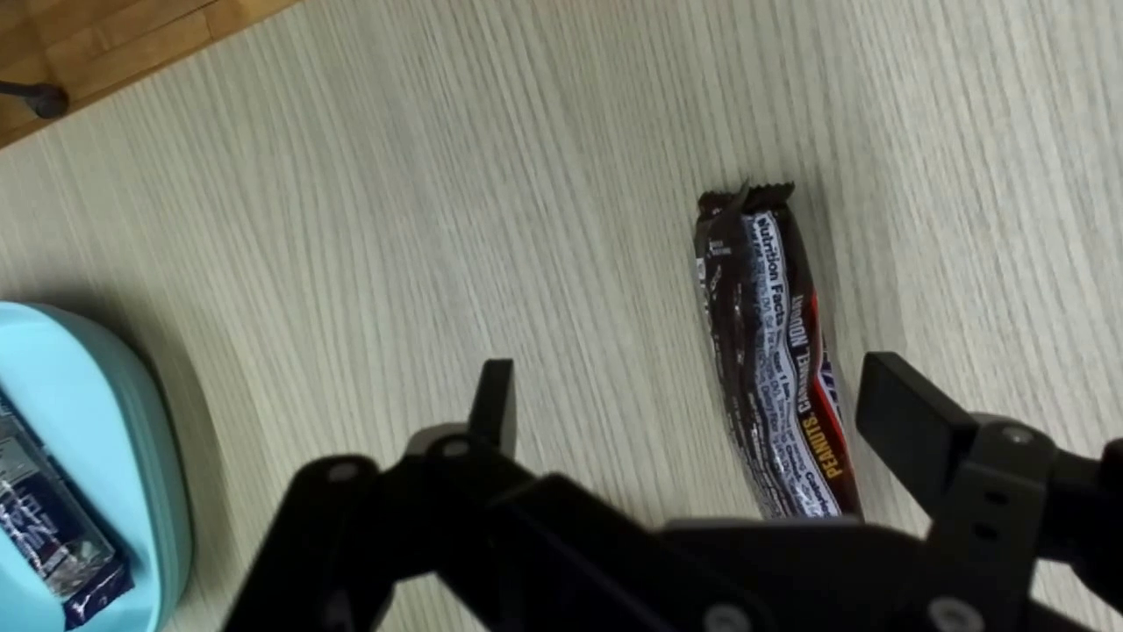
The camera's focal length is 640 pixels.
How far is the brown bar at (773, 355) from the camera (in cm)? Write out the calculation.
Actual size ≈ 3.4 cm
Edge pixels: (715, 367), (824, 345)
Apparent size = sqrt((824 - 715)^2 + (367 - 345)^2) = 111 px
Distance = focal length * actual size / apparent size = 640 * 3.4 / 111 = 19.6 cm
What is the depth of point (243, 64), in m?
0.27
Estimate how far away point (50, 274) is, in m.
0.32
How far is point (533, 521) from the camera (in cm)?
8.9
